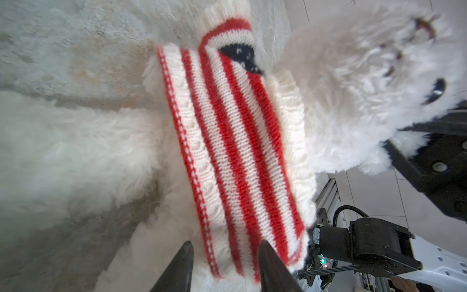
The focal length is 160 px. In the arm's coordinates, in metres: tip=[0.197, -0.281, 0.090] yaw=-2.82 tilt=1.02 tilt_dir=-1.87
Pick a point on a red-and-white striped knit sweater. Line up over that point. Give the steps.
Red-and-white striped knit sweater: at (239, 127)
Spot straight below the gripper: (222, 249)
Gap right in the image ≈ -0.005 m (measured parallel to the ground, though from here the point appears right of the landing spot)
Gap up in the image ≈ 0.065 m
Image right, in the arm's axes = (cos(yaw), sin(yaw)) = (cos(-2.82), sin(-2.82)) = (-0.949, -0.316)
Image up, in the arm's axes = (-sin(yaw), cos(yaw)) = (0.316, -0.949)
Move = gap right × image right + gap up × image up = -0.005 × (-0.949, -0.316) + 0.065 × (0.316, -0.949) = (0.025, -0.060) m
Target = tip + move = (0.197, -0.281) + (0.025, -0.060) = (0.222, -0.341) m
Length of the move = √(0.025² + (-0.060)²) = 0.065 m
Lined up to begin with (within 0.02 m)? 0.065 ≥ 0.02, so no
